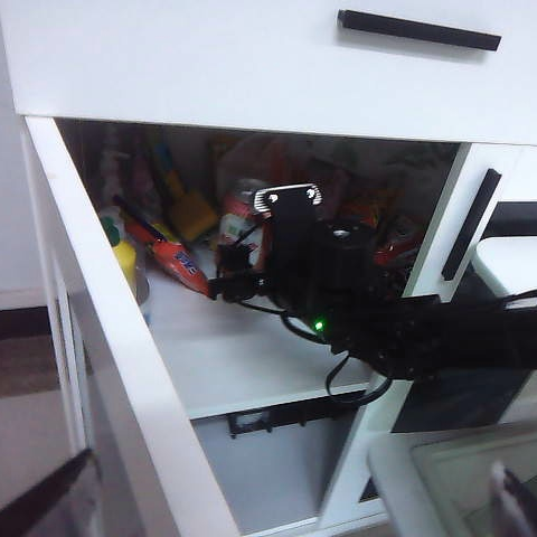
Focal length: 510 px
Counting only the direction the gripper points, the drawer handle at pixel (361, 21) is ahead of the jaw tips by three hundred sixty-three millimetres.
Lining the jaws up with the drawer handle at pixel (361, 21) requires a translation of twenty millimetres right and fifty-seven millimetres up.
